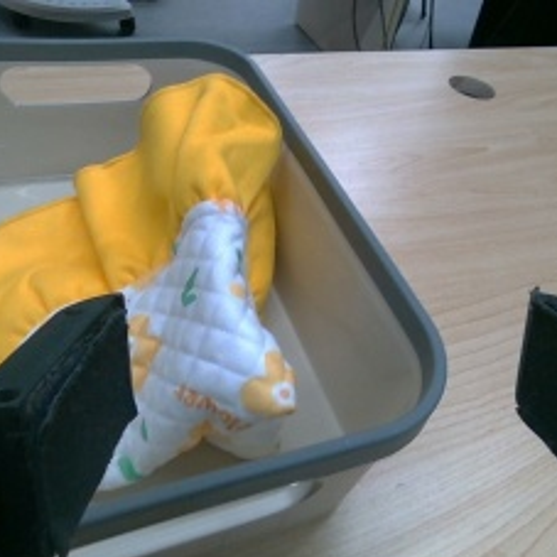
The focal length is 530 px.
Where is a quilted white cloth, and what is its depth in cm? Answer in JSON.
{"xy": [214, 381], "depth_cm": 17.8}
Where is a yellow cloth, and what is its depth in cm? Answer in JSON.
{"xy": [87, 244], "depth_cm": 25.8}
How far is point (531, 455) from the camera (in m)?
0.262
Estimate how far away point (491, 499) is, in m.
0.243
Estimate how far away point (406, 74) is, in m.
0.542
